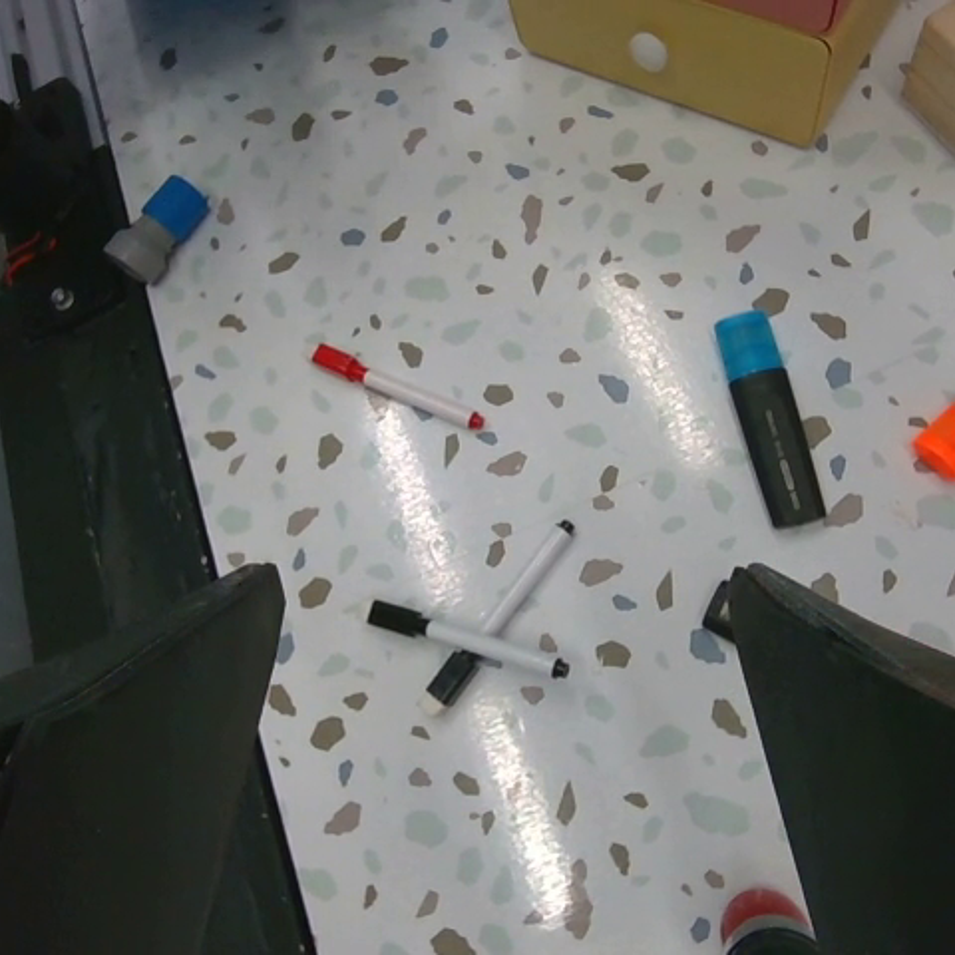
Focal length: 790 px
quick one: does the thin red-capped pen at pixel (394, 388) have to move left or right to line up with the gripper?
Right.

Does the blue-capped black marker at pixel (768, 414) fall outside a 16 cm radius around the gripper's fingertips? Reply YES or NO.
YES.

